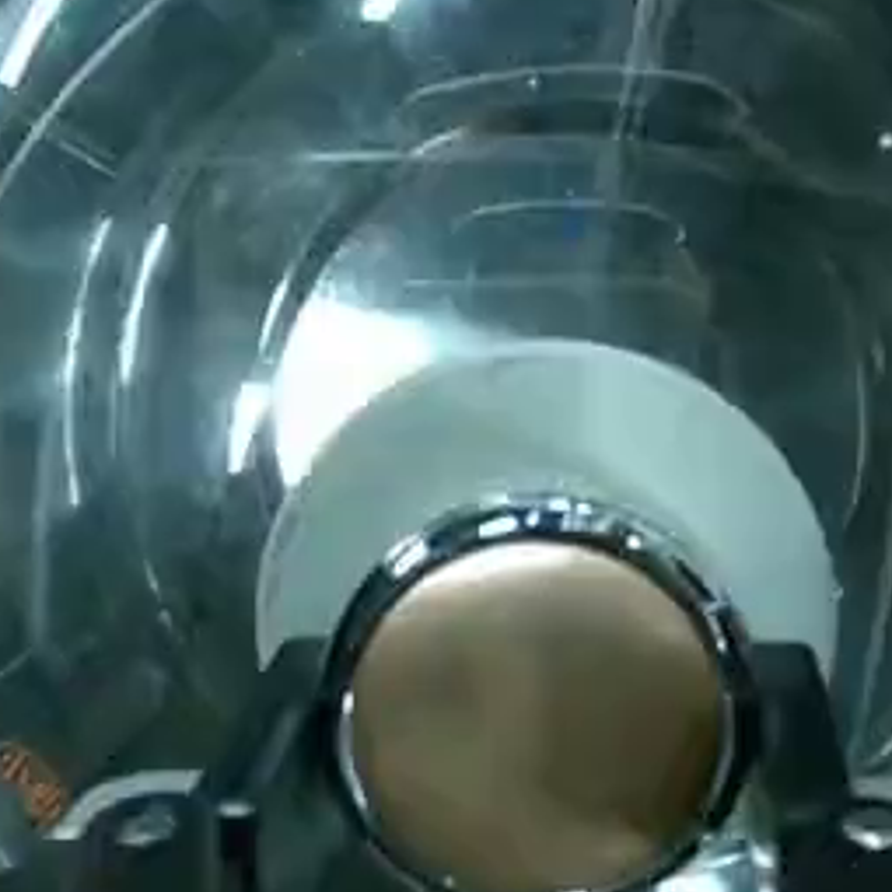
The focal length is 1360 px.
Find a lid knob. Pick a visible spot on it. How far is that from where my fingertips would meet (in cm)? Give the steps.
Where the fingertips would meet: pixel (553, 711), depth: about 15.6 cm
Lid knob: pixel (540, 680), depth: about 13.1 cm
Ahead = object depth - fingertip depth = 13.1 - 15.6 = -2.5 cm
Right of the fingertips: about 0.0 cm
Down from the fingertips: about -1.1 cm
Straight-line distance = sqrt(ahead^2 + right^2 + down^2) = sqrt((-2.5)^2 + 0.0^2 + (-1.1)^2) = 2.7 cm
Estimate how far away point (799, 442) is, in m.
0.200
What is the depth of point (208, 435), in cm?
19.5
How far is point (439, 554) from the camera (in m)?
0.130
